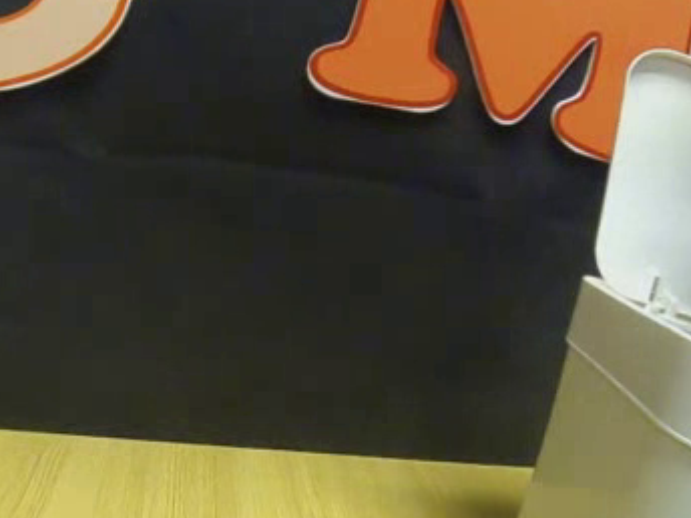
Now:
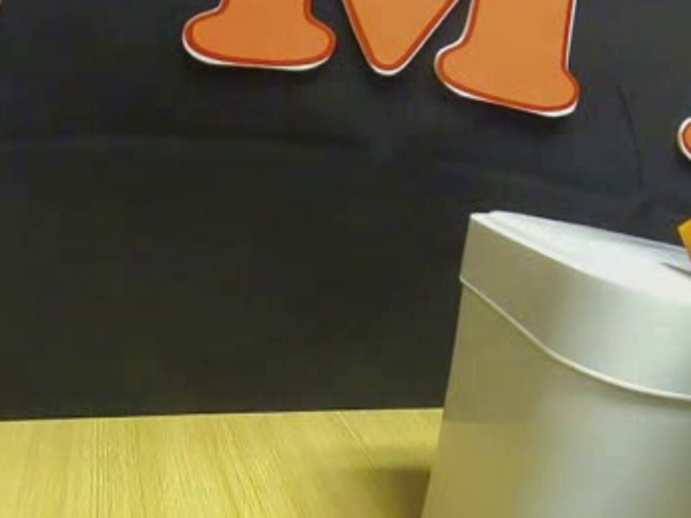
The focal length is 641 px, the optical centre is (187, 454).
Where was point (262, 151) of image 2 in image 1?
[375, 190]
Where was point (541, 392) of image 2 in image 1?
[641, 460]
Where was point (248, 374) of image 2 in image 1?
[333, 412]
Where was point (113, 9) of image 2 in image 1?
[242, 32]
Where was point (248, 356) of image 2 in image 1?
[336, 394]
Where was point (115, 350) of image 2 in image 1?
[206, 375]
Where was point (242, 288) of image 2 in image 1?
[339, 325]
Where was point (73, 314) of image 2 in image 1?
[169, 335]
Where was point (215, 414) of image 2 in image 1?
[296, 449]
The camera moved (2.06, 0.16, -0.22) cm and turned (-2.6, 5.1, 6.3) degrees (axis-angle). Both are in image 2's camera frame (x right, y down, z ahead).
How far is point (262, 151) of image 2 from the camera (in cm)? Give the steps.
Match in image 1: (375, 190)
Lens distortion: too large to triangulate
Depth by eye ≈ 43.9 cm
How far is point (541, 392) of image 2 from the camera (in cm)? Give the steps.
Match in image 1: (641, 460)
Lens distortion: too large to triangulate
Depth by eye ≈ 23.6 cm
